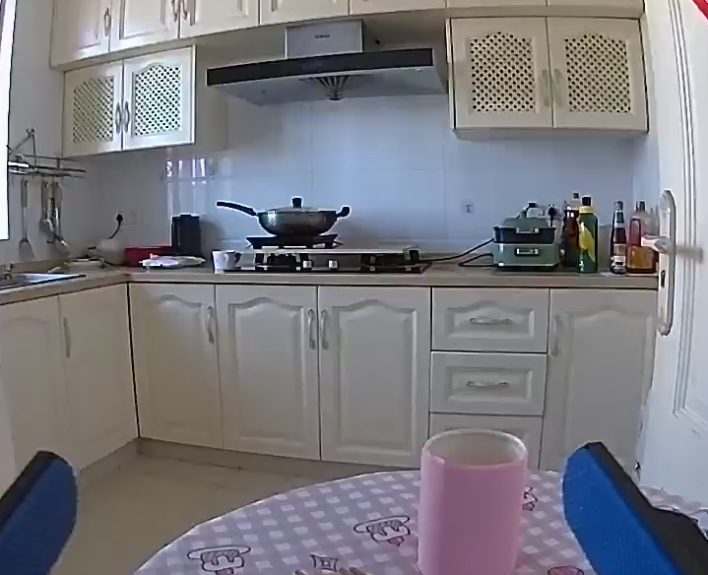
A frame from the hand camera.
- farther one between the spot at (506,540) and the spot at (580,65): spot at (580,65)
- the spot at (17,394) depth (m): 1.68
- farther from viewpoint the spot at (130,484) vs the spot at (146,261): spot at (146,261)
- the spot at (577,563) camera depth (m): 0.44
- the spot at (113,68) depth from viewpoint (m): 2.49
